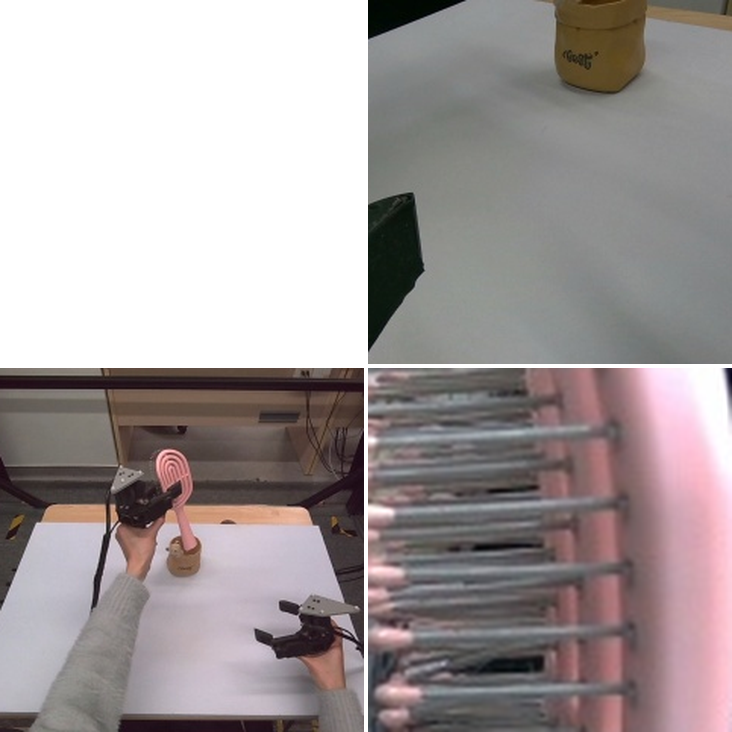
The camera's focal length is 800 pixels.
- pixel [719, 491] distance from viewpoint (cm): 7.5
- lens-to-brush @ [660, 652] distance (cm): 7.6
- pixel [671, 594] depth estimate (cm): 7.5
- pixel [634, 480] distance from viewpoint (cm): 7.5
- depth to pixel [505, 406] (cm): 8.8
